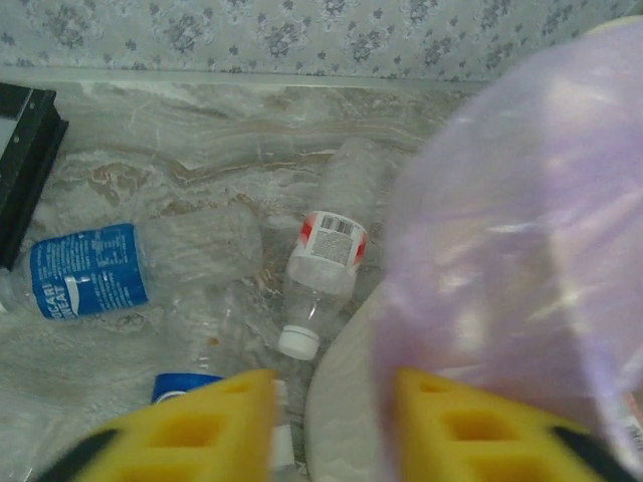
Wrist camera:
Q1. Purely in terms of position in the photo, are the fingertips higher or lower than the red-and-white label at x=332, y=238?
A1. Lower.

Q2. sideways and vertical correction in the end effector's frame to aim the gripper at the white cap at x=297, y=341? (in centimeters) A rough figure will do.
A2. 3 left; 16 down

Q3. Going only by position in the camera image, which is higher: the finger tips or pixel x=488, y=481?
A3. The finger tips.

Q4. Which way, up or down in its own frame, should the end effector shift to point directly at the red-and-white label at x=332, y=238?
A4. down

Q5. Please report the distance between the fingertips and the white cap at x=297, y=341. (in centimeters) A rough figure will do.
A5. 26

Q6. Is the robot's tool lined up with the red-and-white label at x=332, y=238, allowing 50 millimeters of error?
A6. No.

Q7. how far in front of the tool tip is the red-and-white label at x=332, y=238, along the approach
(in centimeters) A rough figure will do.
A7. 24

